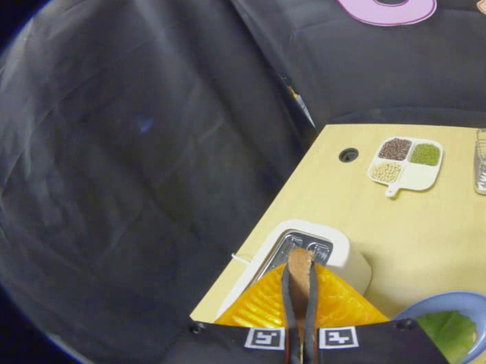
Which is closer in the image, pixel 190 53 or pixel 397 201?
pixel 397 201

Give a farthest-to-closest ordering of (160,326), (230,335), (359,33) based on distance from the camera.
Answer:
(160,326), (359,33), (230,335)

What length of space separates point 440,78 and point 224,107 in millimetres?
634

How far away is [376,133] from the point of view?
0.52 m

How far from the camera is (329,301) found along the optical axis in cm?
8.9

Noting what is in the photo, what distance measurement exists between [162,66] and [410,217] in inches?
29.16

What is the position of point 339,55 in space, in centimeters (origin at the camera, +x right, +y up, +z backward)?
(25.2, 43.2, -51.7)

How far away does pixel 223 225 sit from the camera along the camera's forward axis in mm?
682

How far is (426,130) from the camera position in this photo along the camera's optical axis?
0.41 metres

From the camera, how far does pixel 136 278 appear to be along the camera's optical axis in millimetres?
563

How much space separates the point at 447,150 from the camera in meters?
0.34

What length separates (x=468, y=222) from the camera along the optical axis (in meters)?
0.23

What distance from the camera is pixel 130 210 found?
1.806 ft

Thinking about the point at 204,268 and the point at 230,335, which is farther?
the point at 204,268

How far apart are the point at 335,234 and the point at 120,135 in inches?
21.99

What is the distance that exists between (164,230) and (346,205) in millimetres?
482

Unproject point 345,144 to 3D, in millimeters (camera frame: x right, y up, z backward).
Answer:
(280, 122, -572)

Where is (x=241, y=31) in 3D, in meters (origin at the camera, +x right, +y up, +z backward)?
(-0.048, 0.572, -0.601)

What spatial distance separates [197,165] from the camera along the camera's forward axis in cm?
62.9

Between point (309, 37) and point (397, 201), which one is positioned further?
point (309, 37)

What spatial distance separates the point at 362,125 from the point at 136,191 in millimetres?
676

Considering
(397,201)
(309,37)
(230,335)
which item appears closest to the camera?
(230,335)

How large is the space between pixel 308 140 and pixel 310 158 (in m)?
0.22
